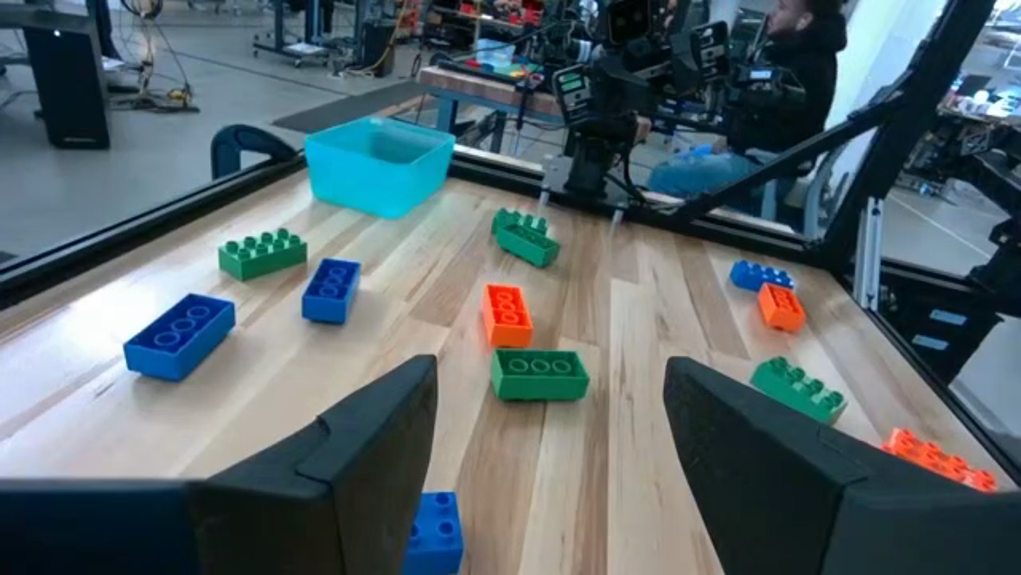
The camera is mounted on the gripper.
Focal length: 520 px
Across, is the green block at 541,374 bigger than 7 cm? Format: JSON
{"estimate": false}
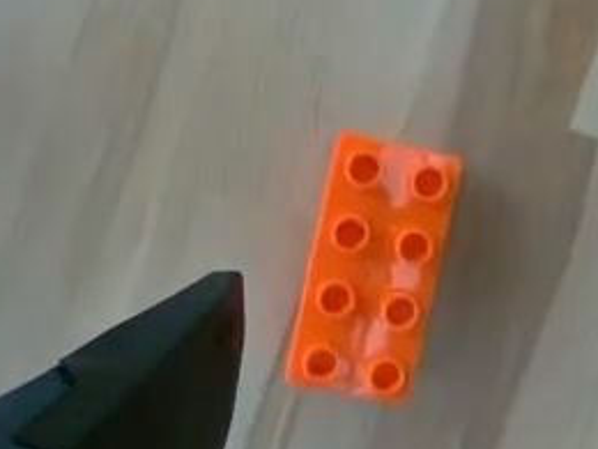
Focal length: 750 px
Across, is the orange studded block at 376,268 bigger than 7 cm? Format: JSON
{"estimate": false}
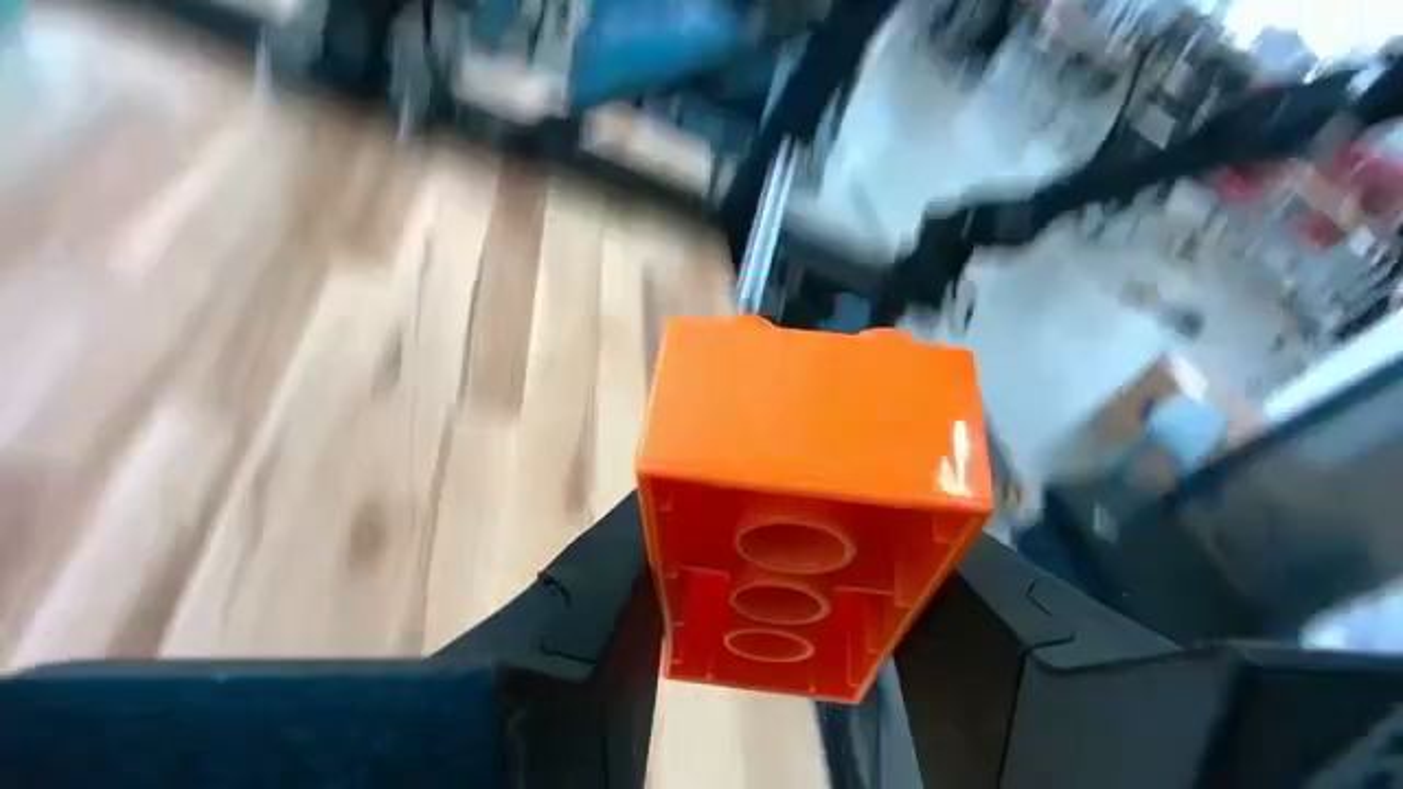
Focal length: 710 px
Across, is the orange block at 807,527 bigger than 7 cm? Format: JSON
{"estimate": false}
